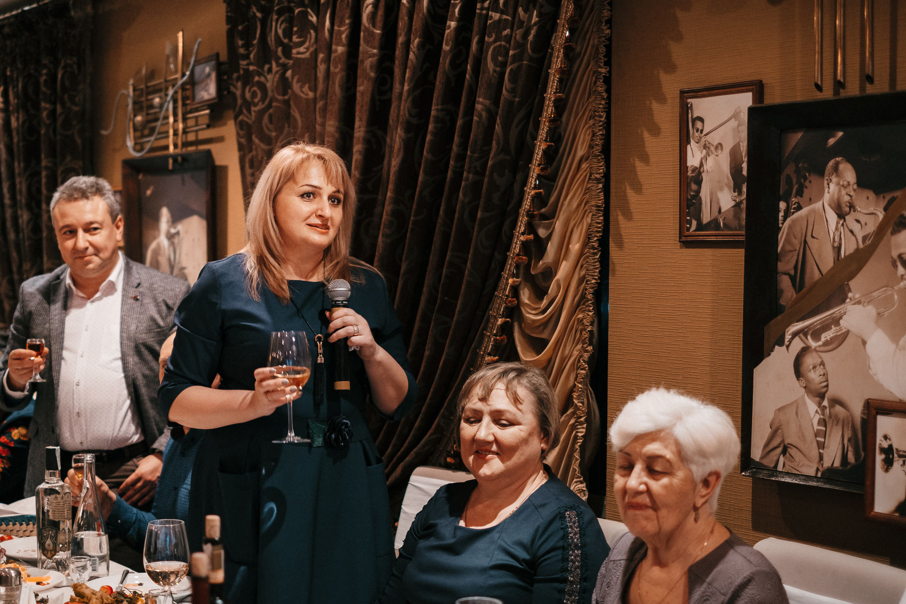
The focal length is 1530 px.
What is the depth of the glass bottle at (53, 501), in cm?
351.9
